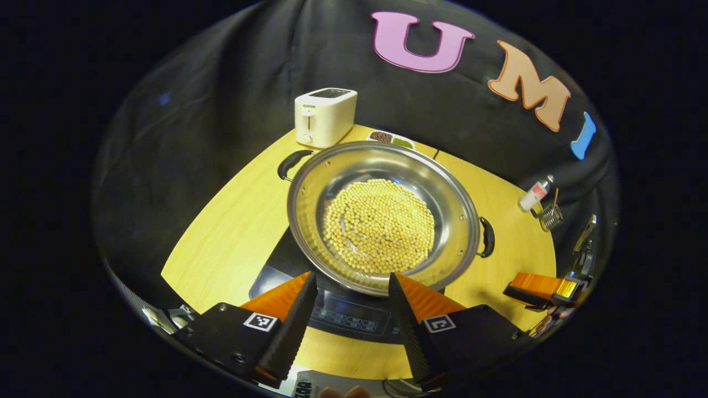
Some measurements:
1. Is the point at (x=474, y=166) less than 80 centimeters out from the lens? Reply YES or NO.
YES.
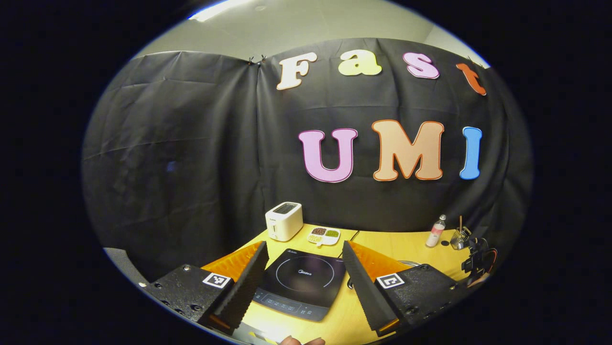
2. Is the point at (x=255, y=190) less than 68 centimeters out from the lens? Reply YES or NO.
NO.
